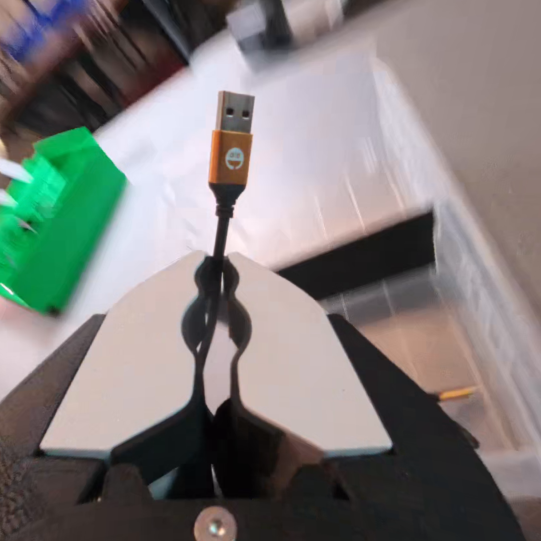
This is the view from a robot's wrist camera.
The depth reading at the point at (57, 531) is 44 millimeters.
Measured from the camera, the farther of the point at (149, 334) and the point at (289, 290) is the point at (289, 290).
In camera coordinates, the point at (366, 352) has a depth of 87 millimeters.
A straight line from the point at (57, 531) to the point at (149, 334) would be 45 millimeters long.
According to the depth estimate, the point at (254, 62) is 588 millimeters from the camera.
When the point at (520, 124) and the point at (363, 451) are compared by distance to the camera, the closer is the point at (363, 451).
